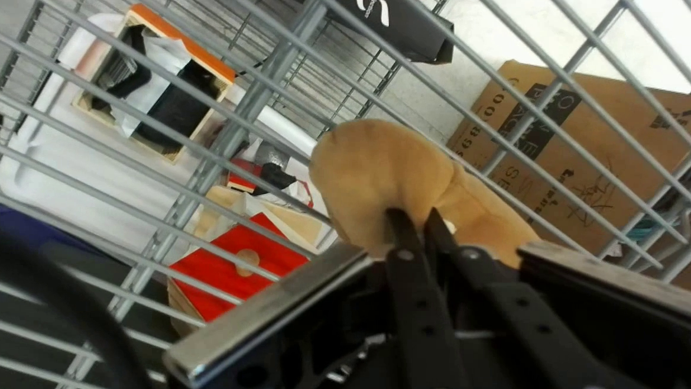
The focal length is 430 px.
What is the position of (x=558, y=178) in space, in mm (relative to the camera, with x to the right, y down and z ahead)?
(331, -24, 678)

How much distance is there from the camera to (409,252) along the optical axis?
131mm

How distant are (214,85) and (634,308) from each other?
504 millimetres

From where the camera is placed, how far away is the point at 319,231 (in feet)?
1.818

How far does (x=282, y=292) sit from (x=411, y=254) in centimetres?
4.3

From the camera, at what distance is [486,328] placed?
0.108 metres

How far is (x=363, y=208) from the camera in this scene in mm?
168

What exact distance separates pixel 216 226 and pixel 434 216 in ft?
1.298

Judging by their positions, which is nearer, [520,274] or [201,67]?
[520,274]

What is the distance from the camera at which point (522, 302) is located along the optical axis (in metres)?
0.103

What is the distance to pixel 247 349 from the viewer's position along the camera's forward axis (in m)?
0.089

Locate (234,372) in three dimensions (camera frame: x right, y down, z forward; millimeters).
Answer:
(-22, 35, 86)

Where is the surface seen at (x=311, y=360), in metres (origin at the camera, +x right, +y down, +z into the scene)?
(-0.008, 0.038, 0.100)

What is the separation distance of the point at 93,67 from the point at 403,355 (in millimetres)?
538

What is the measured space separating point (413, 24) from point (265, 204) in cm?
34.4

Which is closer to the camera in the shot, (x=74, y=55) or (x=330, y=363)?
(x=330, y=363)

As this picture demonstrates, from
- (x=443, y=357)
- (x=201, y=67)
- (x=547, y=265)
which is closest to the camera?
(x=443, y=357)

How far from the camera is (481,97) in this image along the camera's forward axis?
3.069ft

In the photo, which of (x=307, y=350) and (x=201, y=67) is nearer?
(x=307, y=350)

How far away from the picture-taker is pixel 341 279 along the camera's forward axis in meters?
0.114

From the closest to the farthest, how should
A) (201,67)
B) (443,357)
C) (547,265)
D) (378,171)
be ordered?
(443,357) → (547,265) → (378,171) → (201,67)

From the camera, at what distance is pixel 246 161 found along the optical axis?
0.570 m
